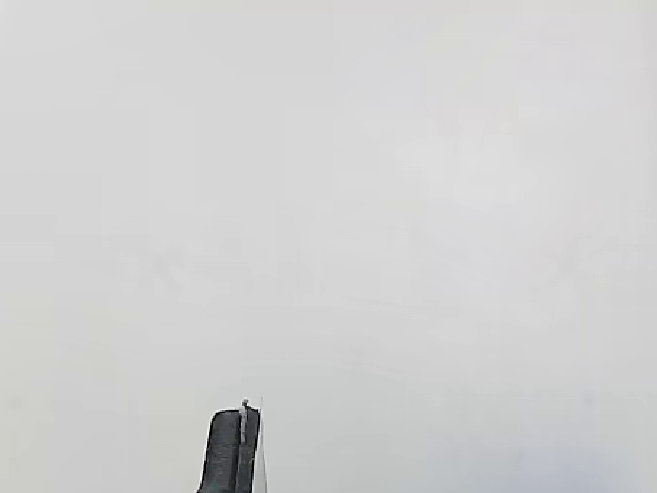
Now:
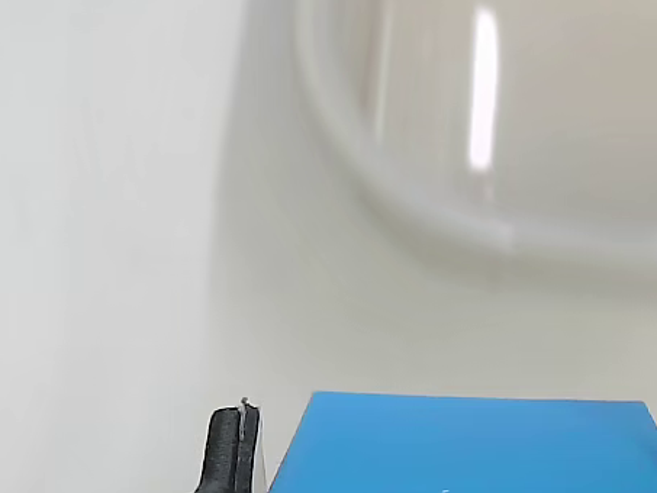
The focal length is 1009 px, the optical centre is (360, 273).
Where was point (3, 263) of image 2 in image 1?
out of view
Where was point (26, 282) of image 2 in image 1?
out of view
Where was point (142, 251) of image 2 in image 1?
out of view
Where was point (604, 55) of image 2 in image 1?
out of view
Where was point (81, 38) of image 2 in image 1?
out of view
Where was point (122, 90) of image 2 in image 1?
out of view
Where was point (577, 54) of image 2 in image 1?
out of view
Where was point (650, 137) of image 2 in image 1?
out of view
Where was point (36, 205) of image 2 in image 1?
out of view
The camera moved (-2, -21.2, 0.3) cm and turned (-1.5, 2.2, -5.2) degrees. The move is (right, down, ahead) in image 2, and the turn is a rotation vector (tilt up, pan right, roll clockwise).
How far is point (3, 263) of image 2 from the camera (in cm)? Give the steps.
Match in image 1: out of view, so can't triangulate
Depth ≈ 29.9 cm
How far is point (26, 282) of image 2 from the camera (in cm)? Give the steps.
Match in image 1: out of view, so can't triangulate
Depth ≈ 29.9 cm
